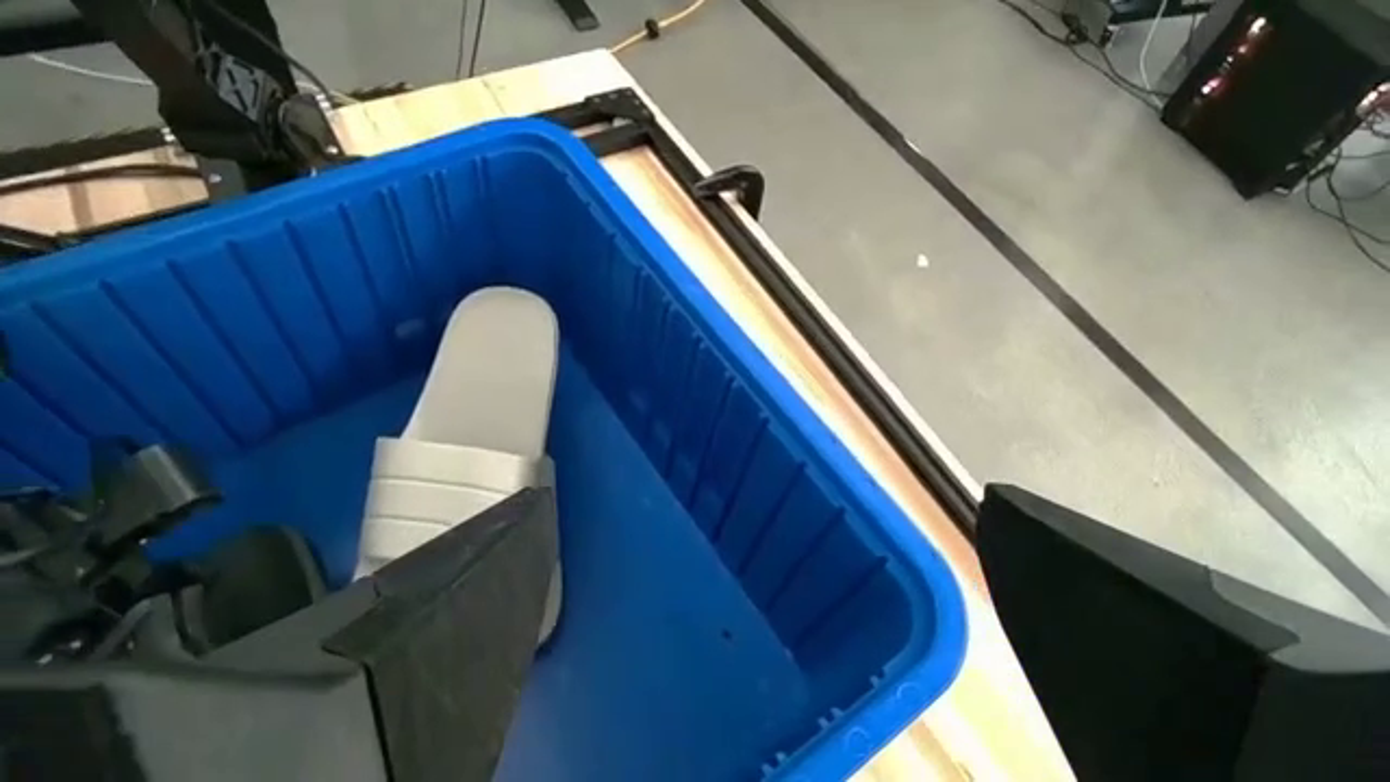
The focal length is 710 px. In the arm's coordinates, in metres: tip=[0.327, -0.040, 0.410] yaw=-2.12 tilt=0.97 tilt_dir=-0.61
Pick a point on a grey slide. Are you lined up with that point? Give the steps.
Grey slide: pixel (463, 444)
Where the gripper would land if it went straight down: below the picture
Error right in the picture ≈ -0.142 m
Error up in the picture ≈ 0.188 m
Picture right, in the arm's axes = (cos(yaw), sin(yaw)) = (cos(-2.12), sin(-2.12)) = (-0.522, -0.853)
Picture up, in the arm's axes = (-sin(yaw), cos(yaw)) = (0.853, -0.522)
Move = error right · picture right + error up · picture up = -0.142 · (-0.522, -0.853) + 0.188 · (0.853, -0.522) = (0.234, 0.023) m
Goal = tip + move = (0.327, -0.040) + (0.234, 0.023) = (0.561, -0.017) m
Length of the move = √(0.234² + 0.023²) = 0.235 m
Lined up (within 0.02 m)? 0.235 ≥ 0.02, so no
